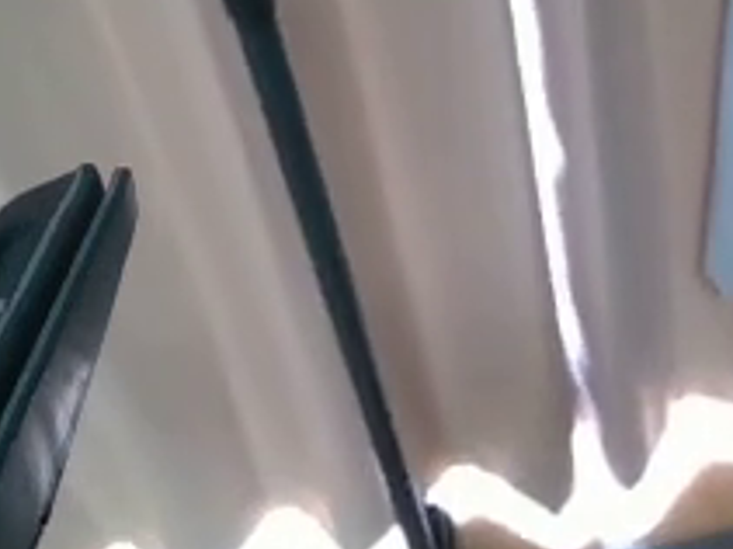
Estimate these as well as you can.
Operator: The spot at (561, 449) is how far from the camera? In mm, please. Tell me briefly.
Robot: The range from the camera to the spot at (561, 449) is 1209mm.
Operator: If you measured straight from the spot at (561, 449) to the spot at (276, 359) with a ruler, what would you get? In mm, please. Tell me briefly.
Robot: distance from the spot at (561, 449) to the spot at (276, 359) is roughly 340mm
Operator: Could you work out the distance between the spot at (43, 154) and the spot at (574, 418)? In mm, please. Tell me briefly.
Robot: The straight-line distance between the spot at (43, 154) and the spot at (574, 418) is 605mm.
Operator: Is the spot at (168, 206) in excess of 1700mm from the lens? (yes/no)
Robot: no
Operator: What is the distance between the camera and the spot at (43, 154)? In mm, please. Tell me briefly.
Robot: The camera sees the spot at (43, 154) at a depth of 894mm.
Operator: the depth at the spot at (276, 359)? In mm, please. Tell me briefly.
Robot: The distance from the camera to the spot at (276, 359) is 1072mm.
